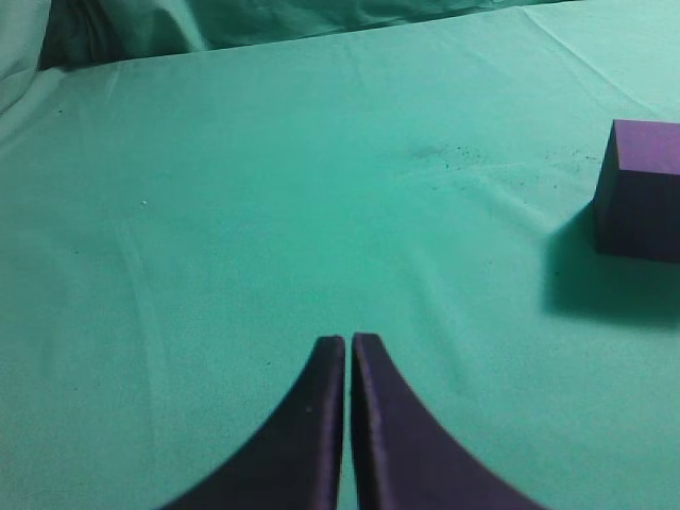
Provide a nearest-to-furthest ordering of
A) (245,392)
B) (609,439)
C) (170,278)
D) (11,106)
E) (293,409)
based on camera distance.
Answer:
(293,409) < (609,439) < (245,392) < (170,278) < (11,106)

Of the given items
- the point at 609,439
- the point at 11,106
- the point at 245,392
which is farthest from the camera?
the point at 11,106

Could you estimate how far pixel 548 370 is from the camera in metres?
0.27

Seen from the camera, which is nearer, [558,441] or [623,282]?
[558,441]

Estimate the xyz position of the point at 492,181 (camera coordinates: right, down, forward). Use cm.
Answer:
(11.4, -4.2, 39.2)

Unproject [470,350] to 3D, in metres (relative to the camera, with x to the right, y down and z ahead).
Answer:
(0.069, 0.060, 0.279)

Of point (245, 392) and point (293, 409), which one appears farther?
point (245, 392)

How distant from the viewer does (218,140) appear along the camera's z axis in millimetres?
483

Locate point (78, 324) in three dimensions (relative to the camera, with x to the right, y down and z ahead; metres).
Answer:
(-0.163, 0.054, 0.327)

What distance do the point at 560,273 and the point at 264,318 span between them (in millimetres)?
180

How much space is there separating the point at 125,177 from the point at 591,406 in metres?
0.39

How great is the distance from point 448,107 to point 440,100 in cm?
1.6

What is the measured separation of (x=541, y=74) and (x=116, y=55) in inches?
19.91

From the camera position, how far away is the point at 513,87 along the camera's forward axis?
499 mm

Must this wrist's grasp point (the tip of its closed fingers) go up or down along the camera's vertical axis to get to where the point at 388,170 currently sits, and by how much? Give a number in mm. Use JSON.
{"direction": "up", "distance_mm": 85}

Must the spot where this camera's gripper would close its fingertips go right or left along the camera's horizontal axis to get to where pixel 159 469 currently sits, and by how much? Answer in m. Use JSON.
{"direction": "left", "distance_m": 0.087}

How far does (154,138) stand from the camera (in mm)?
499

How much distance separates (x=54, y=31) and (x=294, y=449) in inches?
28.05

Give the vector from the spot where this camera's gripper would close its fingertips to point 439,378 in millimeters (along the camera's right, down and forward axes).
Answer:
(48, 40, 147)

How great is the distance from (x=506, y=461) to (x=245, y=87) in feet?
1.49

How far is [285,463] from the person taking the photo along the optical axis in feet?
0.23

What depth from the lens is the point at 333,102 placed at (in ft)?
1.69

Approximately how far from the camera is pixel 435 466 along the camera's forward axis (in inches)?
2.74

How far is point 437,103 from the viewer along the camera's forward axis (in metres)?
0.49

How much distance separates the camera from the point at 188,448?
25.5cm

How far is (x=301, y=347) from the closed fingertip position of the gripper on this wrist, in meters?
0.18

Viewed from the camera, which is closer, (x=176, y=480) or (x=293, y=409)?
(x=293, y=409)
